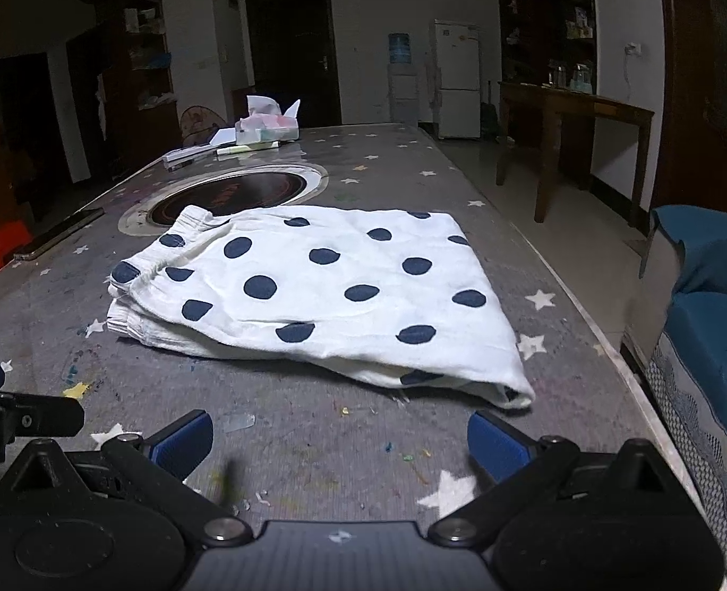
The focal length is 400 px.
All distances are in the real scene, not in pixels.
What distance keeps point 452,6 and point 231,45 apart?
2645 millimetres

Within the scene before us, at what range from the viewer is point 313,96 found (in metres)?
4.448

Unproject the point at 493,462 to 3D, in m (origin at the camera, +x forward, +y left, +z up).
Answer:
(0.111, -0.041, -0.051)

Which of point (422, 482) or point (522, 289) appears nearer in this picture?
point (422, 482)

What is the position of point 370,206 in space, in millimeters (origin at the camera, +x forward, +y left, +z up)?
(436, -8, 100)

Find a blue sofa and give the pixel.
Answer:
[712,322]

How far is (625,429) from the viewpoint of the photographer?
16.3 centimetres

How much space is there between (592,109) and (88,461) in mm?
2412

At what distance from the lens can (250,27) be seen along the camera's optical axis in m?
3.933

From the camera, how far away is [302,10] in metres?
3.872

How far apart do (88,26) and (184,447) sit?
5.272m

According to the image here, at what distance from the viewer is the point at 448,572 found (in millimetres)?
45

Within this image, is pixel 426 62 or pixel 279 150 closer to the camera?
pixel 279 150

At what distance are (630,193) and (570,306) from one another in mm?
2577

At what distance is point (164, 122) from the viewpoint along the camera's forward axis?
11.521ft

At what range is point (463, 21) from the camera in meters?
3.815

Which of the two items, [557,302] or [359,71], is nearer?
[557,302]

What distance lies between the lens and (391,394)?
19.8 cm
